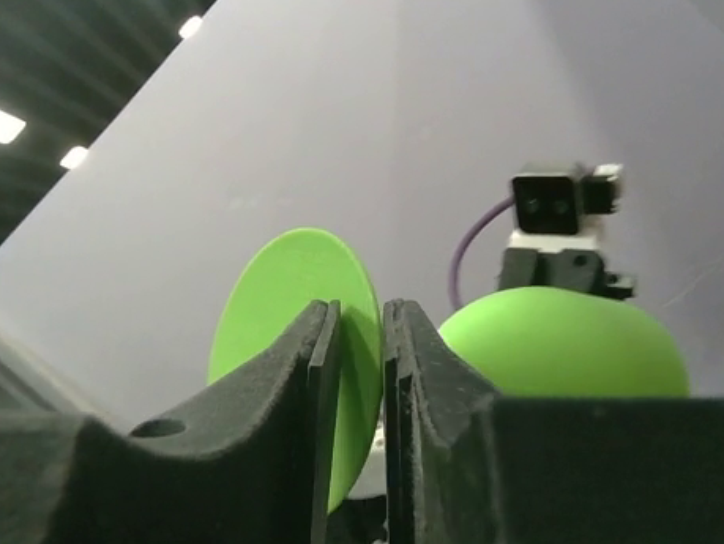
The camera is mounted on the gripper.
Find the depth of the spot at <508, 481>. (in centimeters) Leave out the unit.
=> 3.3
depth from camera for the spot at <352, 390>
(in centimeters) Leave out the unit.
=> 13.9
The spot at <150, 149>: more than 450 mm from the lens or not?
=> yes
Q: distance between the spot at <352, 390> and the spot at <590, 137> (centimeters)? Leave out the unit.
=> 83.6
